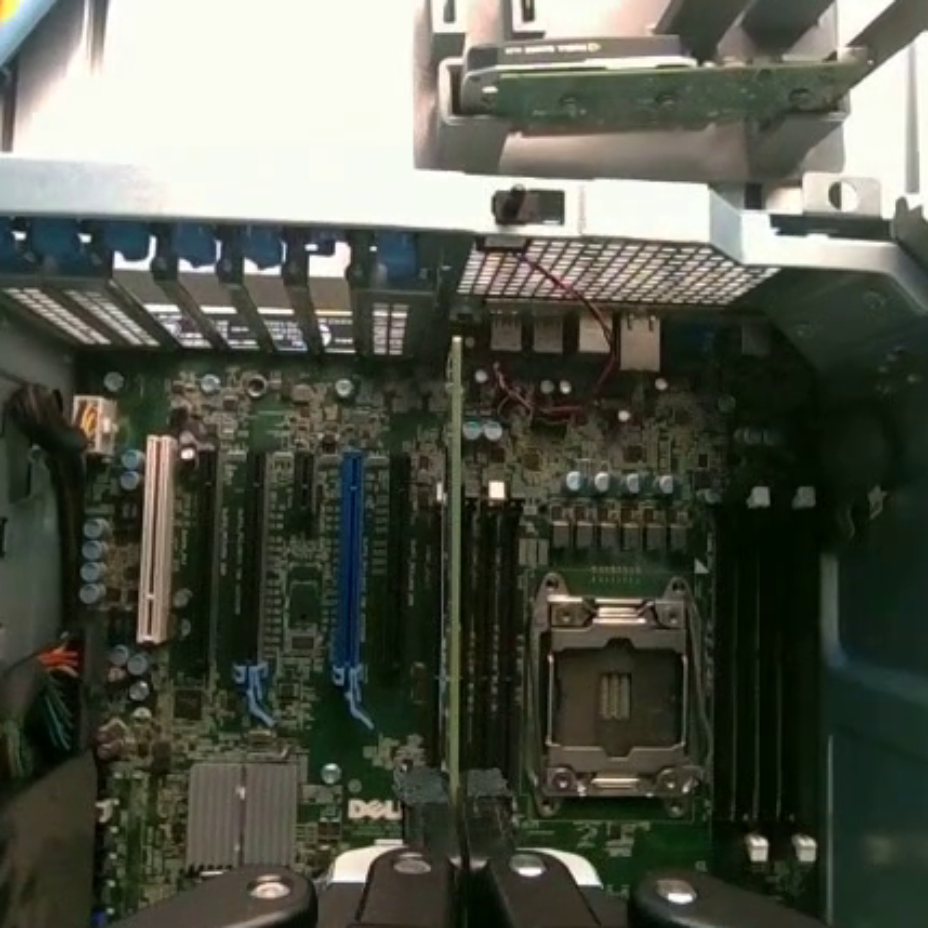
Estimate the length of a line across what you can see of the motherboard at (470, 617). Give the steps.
Real size ≈ 27.0 cm
Endpoints: (87, 636), (716, 606)
Size in pixels = √((716 − 87)² + (636 − 606)²) = 630 px
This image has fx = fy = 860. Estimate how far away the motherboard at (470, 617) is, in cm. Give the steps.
Distance from the camera = focal length × real size / size in pixels = 860 × 27.0 / 630 = 36.9 cm
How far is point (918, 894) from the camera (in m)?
0.305
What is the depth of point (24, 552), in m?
0.330
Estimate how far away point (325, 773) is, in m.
0.362
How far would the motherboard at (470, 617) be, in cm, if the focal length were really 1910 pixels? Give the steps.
Distance from the camera = focal length × real size / size in pixels = 1910 × 27.0 / 630 = 81.9 cm
